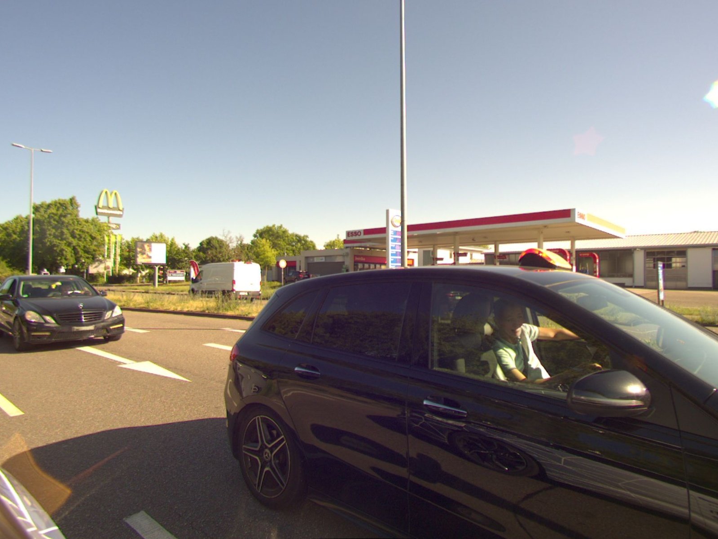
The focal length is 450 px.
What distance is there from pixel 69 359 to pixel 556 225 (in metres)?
33.8

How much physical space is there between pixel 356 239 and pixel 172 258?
127 feet

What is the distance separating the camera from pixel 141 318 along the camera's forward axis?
15.8m

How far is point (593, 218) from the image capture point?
3528 cm

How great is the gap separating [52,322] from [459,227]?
33.1 m

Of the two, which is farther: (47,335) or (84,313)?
(84,313)

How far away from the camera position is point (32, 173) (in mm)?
32144

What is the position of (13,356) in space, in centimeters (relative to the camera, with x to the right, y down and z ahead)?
(-636, 156, 840)

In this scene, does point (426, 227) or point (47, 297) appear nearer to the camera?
point (47, 297)

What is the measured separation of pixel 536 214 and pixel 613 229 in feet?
37.2

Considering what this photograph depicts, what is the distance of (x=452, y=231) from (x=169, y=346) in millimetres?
32108

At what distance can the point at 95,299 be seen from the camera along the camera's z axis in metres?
10.2

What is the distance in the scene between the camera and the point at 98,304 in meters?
9.89

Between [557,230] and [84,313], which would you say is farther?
[557,230]

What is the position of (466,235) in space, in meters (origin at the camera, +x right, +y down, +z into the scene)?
(10.11, -3.08, 41.43)

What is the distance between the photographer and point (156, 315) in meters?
17.0

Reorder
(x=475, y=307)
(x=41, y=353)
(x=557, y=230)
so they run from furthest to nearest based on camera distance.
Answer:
(x=557, y=230) > (x=41, y=353) > (x=475, y=307)

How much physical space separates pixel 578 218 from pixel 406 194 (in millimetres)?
25676

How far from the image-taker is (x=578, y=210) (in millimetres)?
32289

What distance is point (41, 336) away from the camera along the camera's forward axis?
9078 millimetres

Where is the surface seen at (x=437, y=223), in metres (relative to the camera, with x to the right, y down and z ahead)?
(7.10, -4.03, 39.77)

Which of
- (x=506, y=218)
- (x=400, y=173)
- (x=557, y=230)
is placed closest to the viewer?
(x=400, y=173)

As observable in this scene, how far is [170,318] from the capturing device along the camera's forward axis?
51.9ft
